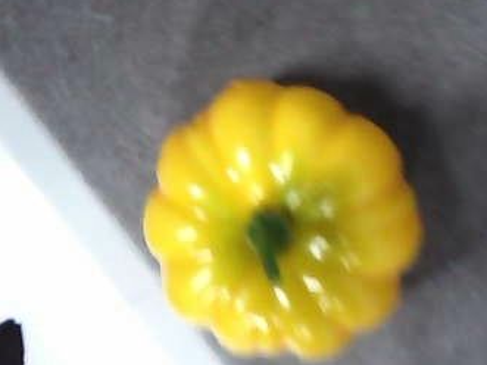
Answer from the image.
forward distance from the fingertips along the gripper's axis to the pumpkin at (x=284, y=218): 5.8cm.
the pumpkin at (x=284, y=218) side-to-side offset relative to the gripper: 0.4cm to the right.
